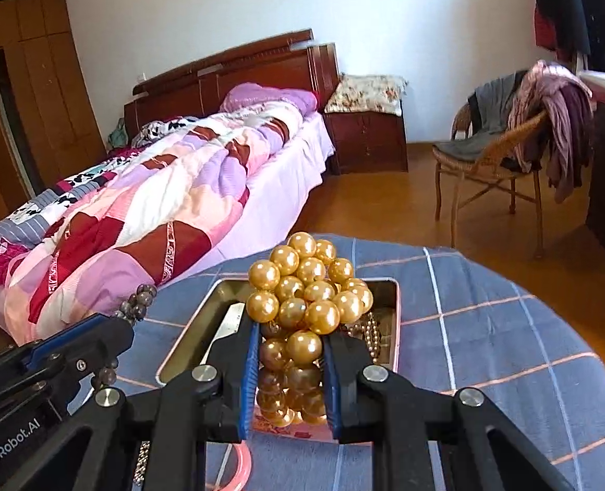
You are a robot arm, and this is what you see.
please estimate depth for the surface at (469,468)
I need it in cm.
About 4.8 cm
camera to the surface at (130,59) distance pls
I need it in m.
About 2.404 m
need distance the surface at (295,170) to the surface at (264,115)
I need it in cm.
About 39.2 cm
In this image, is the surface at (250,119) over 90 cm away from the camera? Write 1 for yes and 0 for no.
1
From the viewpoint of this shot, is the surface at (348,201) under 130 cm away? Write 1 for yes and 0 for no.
0
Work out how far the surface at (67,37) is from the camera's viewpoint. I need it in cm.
About 224.9 cm
